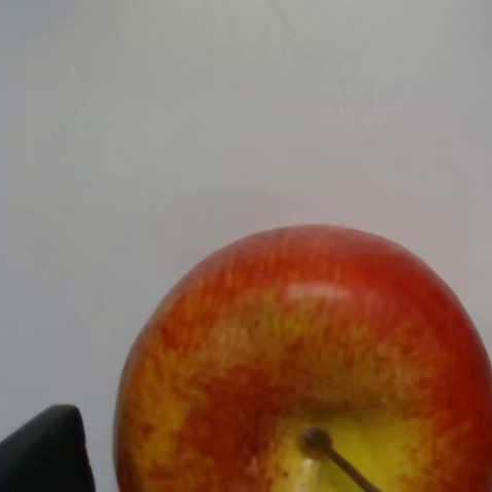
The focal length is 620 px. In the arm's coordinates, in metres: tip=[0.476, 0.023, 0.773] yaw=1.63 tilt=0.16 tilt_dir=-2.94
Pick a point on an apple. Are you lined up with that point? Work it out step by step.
Apple: pixel (305, 347)
Where the gripper would land: (342, 408)
Offset right in the picture ≈ -0.006 m
Offset up in the picture ≈ 0.016 m
Picture right, in the arm's axes = (cos(yaw), sin(yaw)) = (cos(1.63), sin(1.63)) = (-0.059, 0.998)
Picture up, in the arm's axes = (-sin(yaw), cos(yaw)) = (-0.998, -0.059)
Move = offset right × picture right + offset up × picture up = -0.006 × (-0.059, 0.998) + 0.016 × (-0.998, -0.059) = (-0.016, -0.007) m
Target = tip + move = (0.476, 0.023) + (-0.016, -0.007) = (0.460, 0.016) m
Distance to move = √((-0.016)² + (-0.007)²) = 0.017 m
Lined up (within 0.02 m)? 0.017 < 0.02, so yes
